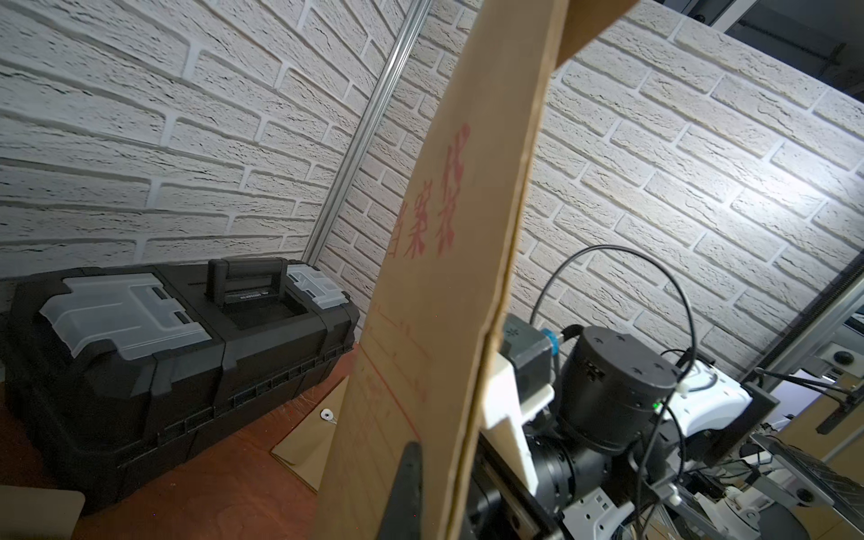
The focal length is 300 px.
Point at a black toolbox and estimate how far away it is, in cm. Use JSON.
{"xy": [148, 357], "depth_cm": 29.8}
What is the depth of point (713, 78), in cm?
57.1
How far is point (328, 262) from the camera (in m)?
0.882
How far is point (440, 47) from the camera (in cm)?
72.0
